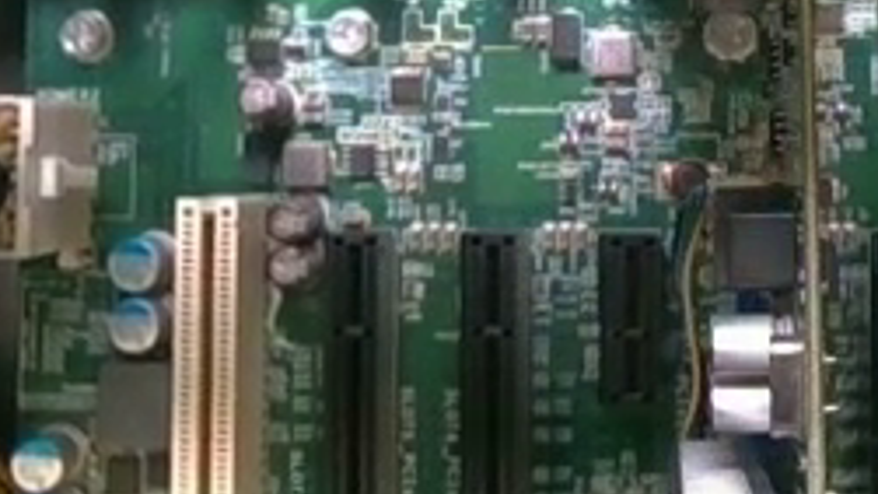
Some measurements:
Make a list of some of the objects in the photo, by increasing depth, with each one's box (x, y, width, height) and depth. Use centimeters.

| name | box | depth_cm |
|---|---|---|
| cylindrical capacitor | [7, 424, 84, 70] | 20.4 |
| cylindrical capacitor | [105, 298, 63, 59] | 20.6 |
| cylindrical capacitor | [105, 231, 70, 63] | 20.6 |

